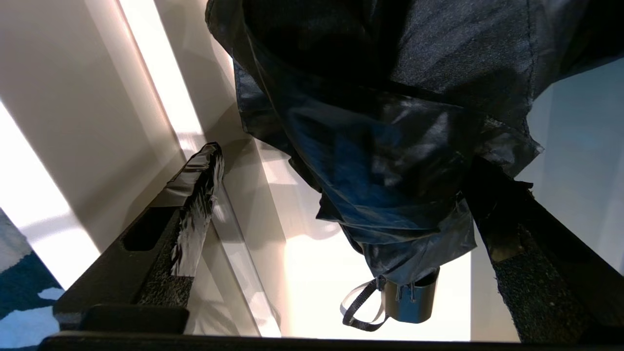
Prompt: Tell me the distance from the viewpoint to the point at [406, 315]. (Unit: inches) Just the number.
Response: 8.1

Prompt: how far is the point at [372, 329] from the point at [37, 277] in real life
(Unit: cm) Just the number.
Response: 74.2

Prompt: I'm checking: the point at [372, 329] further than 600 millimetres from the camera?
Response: nope

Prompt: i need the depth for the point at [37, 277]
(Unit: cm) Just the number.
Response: 64.8

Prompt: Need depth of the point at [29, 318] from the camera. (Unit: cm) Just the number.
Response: 70.2

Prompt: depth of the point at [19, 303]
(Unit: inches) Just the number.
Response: 26.9

